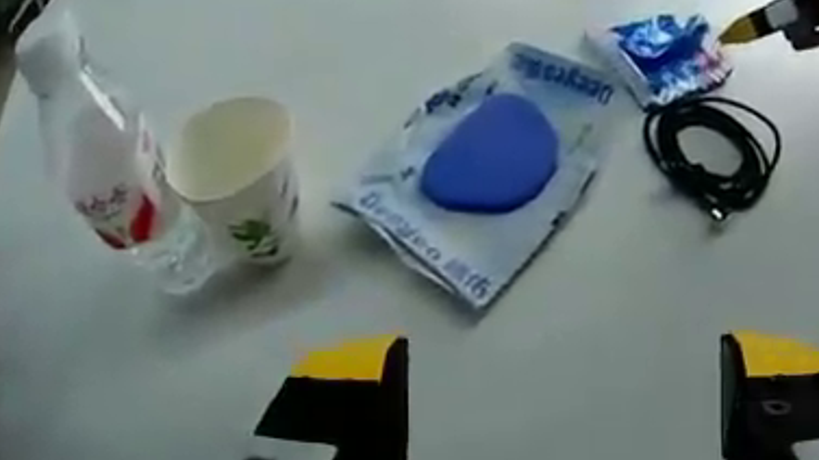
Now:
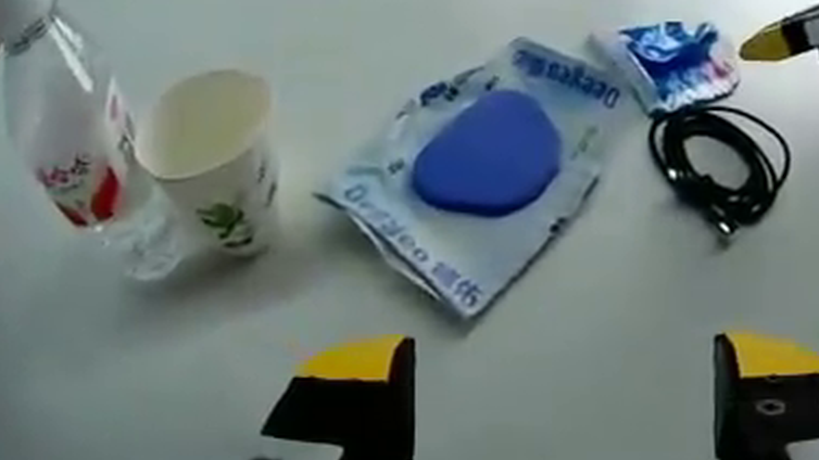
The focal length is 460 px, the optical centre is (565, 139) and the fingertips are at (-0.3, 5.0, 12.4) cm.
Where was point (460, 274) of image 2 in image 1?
[470, 268]
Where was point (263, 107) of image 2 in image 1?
[284, 130]
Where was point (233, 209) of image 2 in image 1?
[260, 223]
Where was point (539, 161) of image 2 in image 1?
[539, 160]
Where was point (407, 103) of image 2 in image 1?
[413, 112]
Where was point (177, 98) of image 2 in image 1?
[201, 126]
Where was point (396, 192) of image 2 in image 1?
[408, 196]
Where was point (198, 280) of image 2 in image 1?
[229, 290]
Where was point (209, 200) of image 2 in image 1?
[239, 217]
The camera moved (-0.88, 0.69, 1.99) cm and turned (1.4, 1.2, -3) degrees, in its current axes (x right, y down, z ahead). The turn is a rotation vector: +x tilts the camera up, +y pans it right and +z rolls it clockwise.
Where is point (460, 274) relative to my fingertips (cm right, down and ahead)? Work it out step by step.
Match in image 1: (470, 268)
Lens distortion: small
Without the rotation = (470, 268) rotated by (-1.4, -1.2, 3) degrees = (452, 275)
Parallax in x = 452 - 460 = -8 px, too small to triangulate
Estimated depth ~ 22.2 cm
Right of the camera ~ -5.3 cm
Down from the camera ~ 6.8 cm
From the fingertips = (right, down, depth) - fingertips = (-5.3, 6.8, 22.2) - (-0.3, 5.0, 12.4) = (-5.0, 1.8, 9.8) cm
Would closing now pinch that exact spot? no
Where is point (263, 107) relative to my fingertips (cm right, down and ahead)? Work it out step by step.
Match in image 1: (284, 130)
Lens distortion: too large to triangulate
Estimated depth ~ 17.6 cm
Right of the camera ~ -13.7 cm
Down from the camera ~ -1.5 cm
From the fingertips = (right, down, depth) - fingertips = (-13.7, -1.5, 17.6) - (-0.3, 5.0, 12.4) = (-13.4, -6.5, 5.2) cm
Would closing now pinch that exact spot? no
